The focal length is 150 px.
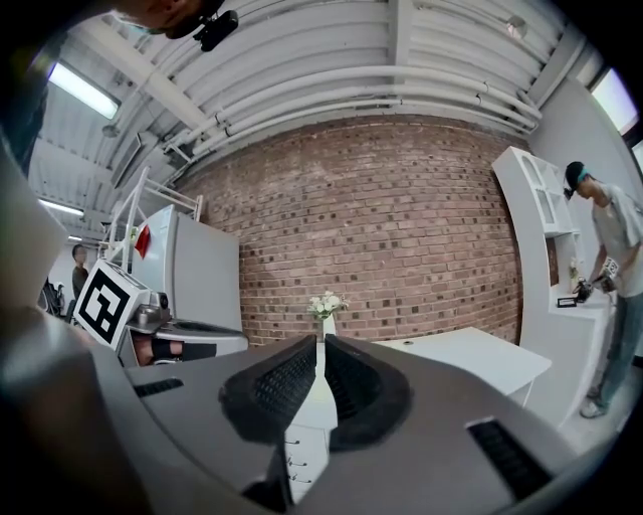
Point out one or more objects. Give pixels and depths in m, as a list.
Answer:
- vase (328,324): 0.825 m

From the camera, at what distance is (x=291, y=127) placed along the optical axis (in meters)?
1.124

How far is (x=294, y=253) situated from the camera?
98.8cm

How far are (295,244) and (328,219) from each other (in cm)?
26.8

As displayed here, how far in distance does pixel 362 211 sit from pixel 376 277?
1.384 feet

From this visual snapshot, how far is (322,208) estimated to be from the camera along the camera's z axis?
985 mm

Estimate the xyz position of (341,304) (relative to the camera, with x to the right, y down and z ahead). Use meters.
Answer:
(0.117, 0.269, 0.897)

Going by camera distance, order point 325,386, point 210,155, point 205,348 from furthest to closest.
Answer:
point 210,155
point 325,386
point 205,348

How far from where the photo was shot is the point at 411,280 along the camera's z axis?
0.832m

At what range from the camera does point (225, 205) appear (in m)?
1.161

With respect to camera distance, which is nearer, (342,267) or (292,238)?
(342,267)

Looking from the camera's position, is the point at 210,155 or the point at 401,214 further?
the point at 210,155

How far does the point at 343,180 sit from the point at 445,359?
1.168m

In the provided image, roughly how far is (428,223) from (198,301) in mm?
1395

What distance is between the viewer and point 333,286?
3.015 feet

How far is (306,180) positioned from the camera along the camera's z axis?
1031mm

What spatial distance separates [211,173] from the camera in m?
1.274

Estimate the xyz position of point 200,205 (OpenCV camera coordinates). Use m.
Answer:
(-1.108, -0.496, 1.128)
